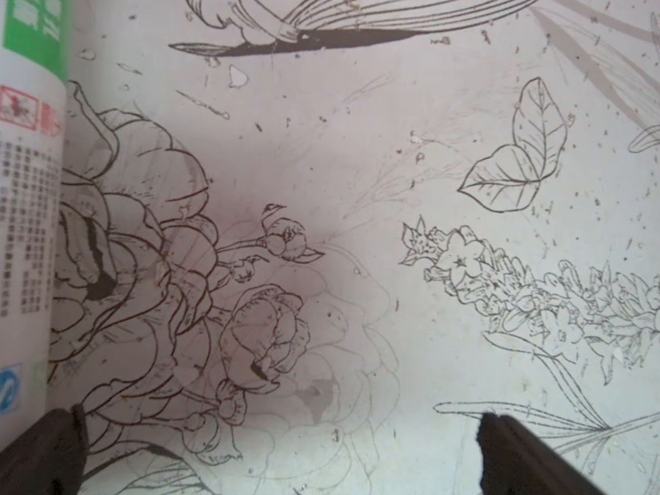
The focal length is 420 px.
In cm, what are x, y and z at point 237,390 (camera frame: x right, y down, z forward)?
(-3.0, 4.1, 13.4)

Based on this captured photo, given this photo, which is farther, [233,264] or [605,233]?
[605,233]

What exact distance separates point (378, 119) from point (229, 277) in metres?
0.076

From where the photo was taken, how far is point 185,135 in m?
0.129

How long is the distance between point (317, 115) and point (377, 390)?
91 mm

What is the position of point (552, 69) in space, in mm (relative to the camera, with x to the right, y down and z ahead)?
(95, -73, 186)

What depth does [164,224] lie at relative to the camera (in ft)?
0.415

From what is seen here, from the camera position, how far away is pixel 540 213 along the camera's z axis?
18.0 cm

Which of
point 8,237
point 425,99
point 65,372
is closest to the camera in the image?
point 8,237

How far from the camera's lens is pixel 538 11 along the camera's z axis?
184 mm

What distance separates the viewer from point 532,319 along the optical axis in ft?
0.580

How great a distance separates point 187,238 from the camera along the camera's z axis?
0.129m

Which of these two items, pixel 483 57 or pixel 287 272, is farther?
pixel 483 57

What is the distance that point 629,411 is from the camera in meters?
0.193

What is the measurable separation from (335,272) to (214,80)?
0.073 metres

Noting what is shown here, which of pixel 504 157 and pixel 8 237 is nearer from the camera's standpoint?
pixel 8 237

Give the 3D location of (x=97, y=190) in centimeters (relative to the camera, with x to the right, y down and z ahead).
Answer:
(-7.1, -1.6, 12.0)

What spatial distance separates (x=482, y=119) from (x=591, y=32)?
0.076 meters

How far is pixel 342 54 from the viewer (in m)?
0.150

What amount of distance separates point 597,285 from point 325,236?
12.1 cm

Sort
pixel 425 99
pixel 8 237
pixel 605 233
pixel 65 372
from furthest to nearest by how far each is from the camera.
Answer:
pixel 605 233
pixel 425 99
pixel 65 372
pixel 8 237

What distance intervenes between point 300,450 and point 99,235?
8.9 centimetres

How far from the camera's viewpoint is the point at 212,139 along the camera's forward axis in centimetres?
13.2
